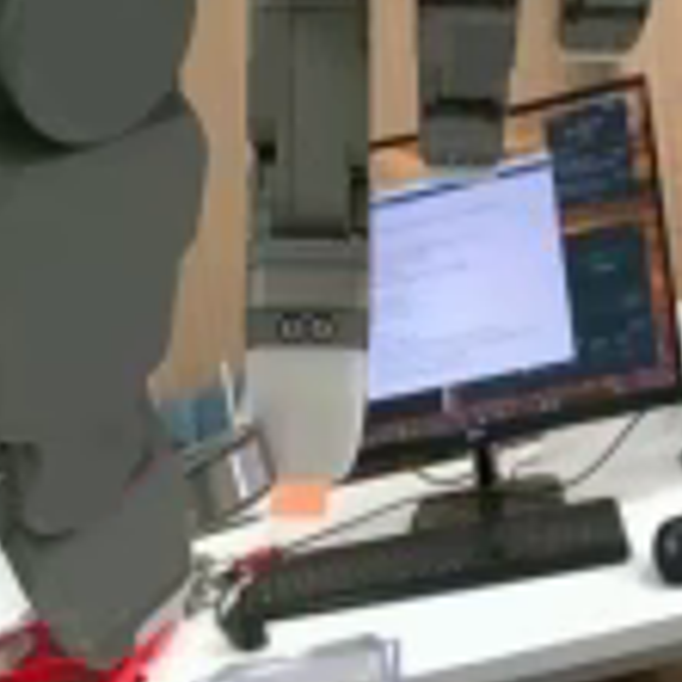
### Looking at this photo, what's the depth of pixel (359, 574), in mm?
927 mm

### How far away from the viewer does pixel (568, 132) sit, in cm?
105.3 cm

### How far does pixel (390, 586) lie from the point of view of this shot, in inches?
34.7 in

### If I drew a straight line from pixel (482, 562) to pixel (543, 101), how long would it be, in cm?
46.5 cm

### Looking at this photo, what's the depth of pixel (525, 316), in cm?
105.0 cm

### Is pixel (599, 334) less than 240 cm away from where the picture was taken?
Yes

